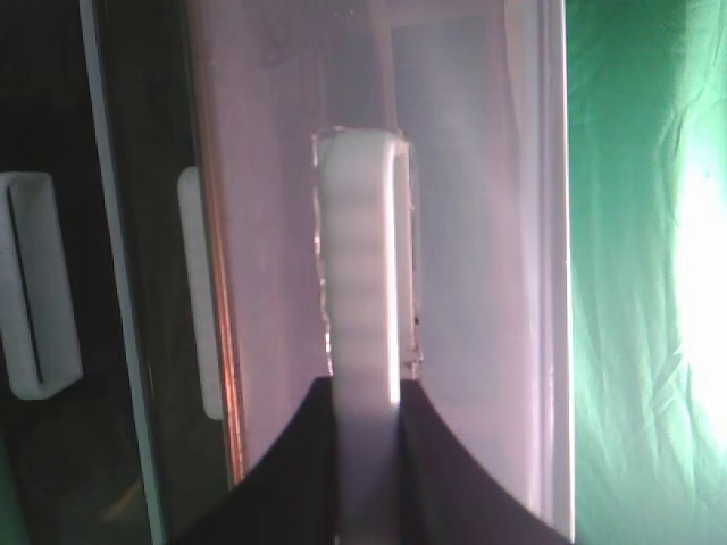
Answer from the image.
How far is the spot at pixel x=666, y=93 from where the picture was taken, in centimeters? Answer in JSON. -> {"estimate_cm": 47.6}
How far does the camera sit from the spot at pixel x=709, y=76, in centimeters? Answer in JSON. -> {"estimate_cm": 47.3}
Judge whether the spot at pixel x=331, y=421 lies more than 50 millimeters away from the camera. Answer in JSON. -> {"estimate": true}
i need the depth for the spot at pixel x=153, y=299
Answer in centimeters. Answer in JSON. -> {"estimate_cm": 26.4}
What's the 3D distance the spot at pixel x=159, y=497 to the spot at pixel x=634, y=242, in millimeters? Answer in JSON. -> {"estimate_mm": 423}
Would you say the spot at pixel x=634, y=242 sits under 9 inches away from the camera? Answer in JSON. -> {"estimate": false}
